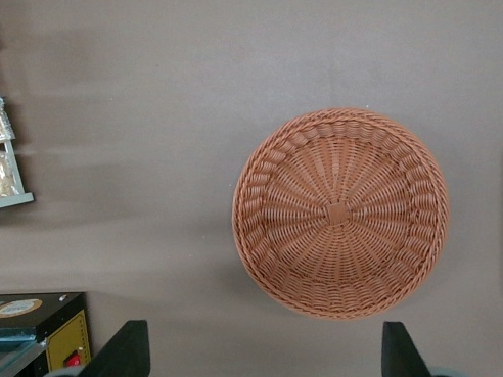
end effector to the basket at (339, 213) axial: 0.414 m.
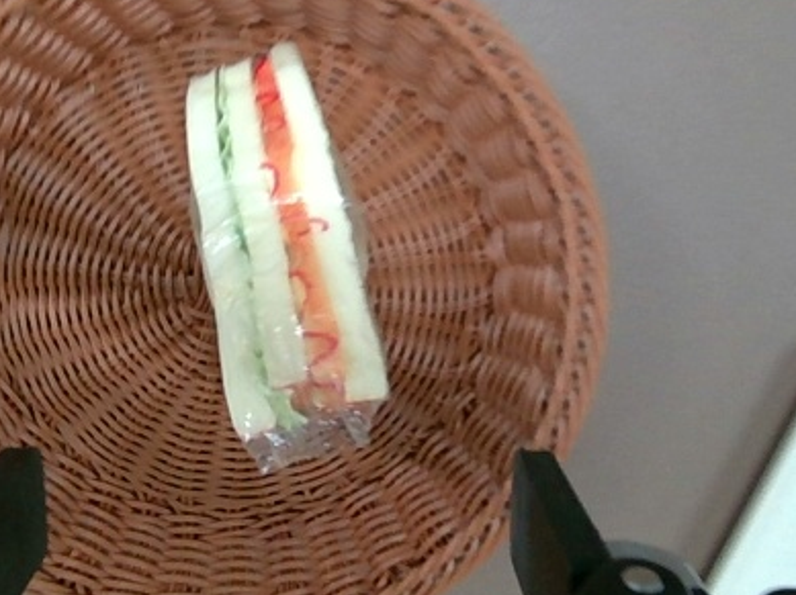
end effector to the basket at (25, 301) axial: 0.180 m.
